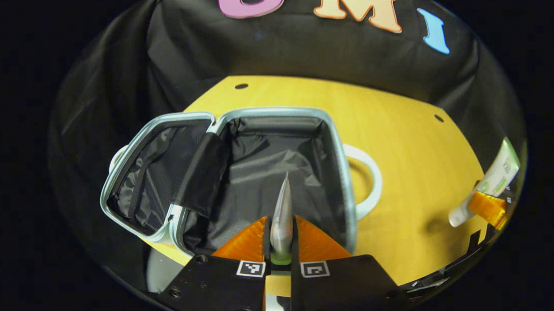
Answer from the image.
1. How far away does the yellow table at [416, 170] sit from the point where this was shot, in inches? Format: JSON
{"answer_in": 10.9}
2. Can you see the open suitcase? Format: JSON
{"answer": true}
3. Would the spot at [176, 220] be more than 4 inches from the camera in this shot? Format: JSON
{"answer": true}
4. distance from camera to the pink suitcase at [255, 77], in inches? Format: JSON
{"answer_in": null}
